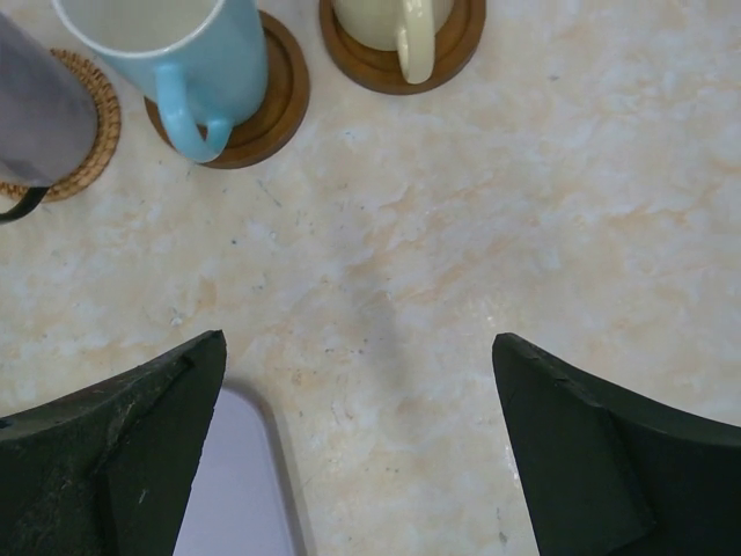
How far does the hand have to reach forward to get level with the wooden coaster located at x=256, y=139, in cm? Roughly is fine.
18 cm
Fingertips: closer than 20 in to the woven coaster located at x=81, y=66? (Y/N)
Y
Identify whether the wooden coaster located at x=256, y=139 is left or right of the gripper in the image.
left
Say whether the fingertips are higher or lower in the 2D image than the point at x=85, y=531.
higher
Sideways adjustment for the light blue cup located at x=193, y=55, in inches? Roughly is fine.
3 in left
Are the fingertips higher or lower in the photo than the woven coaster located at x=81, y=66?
lower
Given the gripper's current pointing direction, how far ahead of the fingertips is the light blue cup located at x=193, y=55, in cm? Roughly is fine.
12 cm
